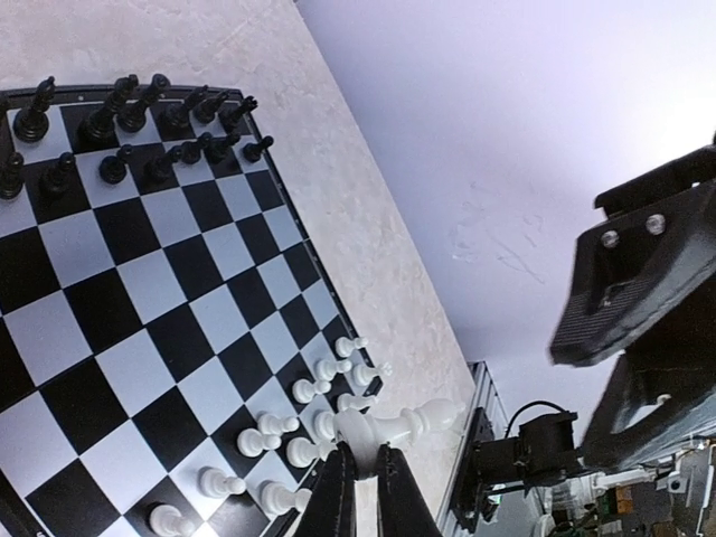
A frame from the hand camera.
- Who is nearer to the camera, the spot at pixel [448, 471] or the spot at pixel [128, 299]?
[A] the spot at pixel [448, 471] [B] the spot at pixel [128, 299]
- B
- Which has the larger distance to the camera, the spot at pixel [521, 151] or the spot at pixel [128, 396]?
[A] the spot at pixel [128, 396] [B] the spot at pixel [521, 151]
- B
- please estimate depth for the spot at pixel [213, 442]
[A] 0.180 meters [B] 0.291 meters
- A
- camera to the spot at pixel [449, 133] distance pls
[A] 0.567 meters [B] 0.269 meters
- A
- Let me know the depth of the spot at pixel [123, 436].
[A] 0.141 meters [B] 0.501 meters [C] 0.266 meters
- A
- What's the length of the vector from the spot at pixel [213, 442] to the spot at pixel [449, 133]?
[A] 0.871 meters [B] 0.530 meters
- B
